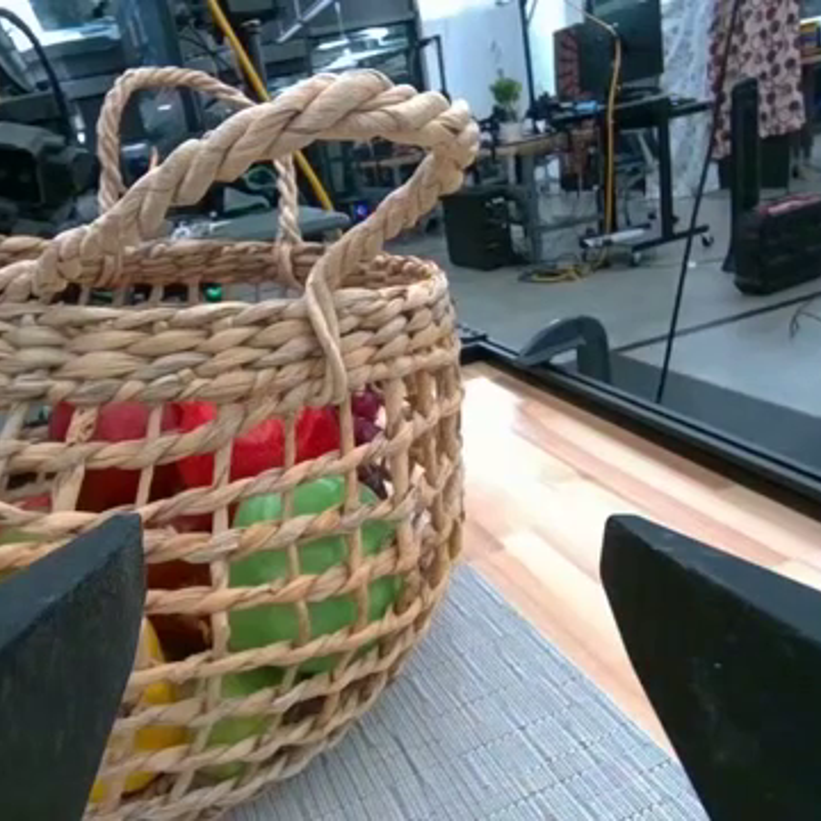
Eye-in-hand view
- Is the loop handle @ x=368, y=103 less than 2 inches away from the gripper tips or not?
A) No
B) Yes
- A
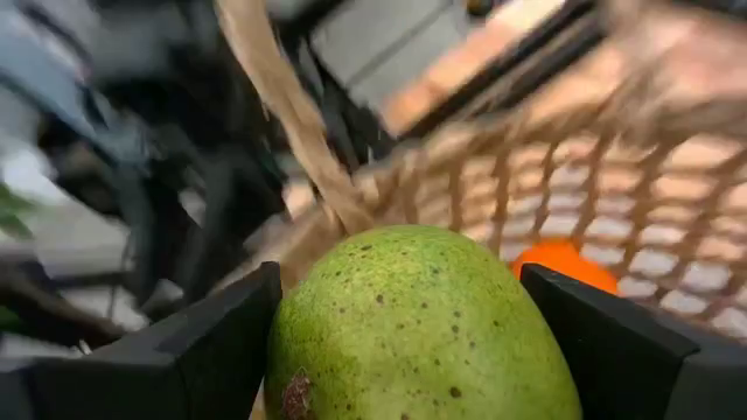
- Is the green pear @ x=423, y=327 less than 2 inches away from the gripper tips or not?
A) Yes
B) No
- A
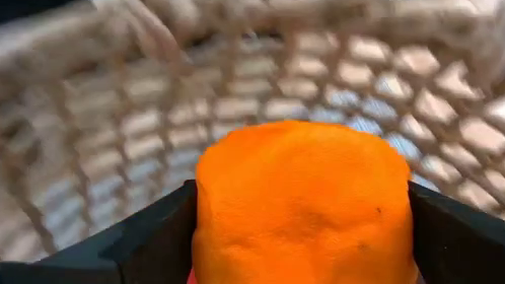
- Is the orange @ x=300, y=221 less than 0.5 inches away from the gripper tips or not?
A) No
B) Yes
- A
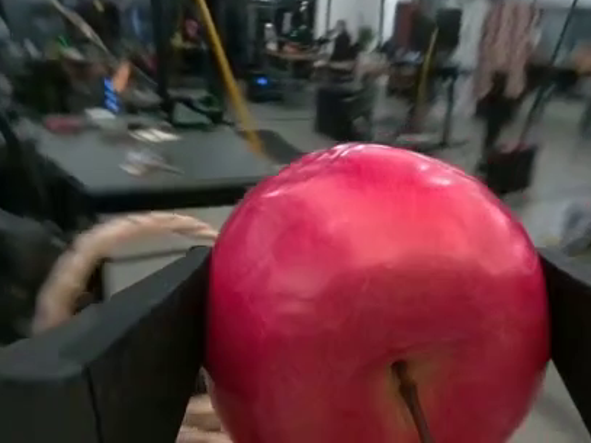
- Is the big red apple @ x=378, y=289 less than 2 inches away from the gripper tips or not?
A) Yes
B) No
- A
